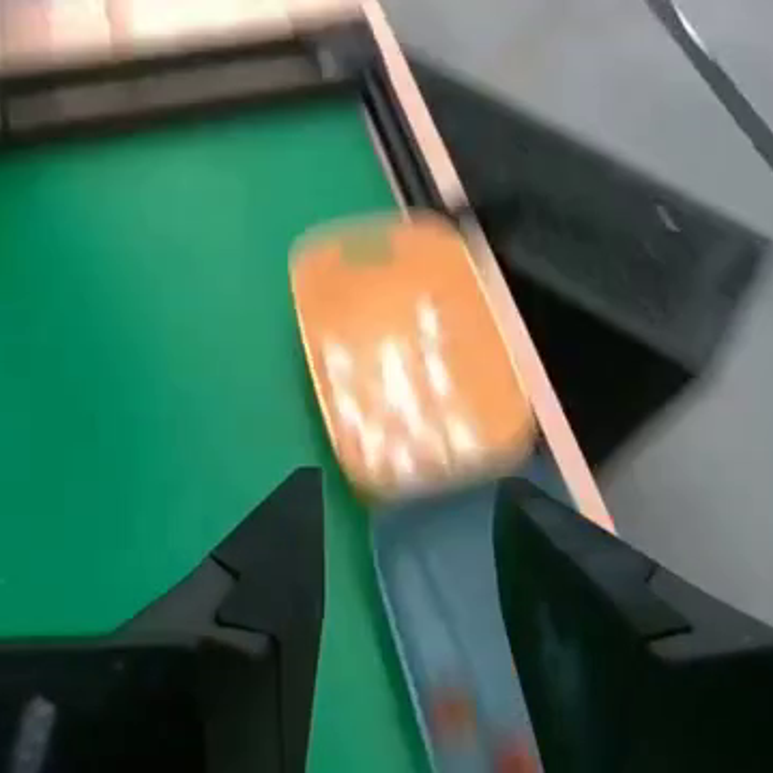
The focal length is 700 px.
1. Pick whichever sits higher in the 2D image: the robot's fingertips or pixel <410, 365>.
pixel <410, 365>
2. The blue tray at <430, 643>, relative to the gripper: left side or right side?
right
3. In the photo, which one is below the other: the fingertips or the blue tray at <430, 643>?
the blue tray at <430, 643>
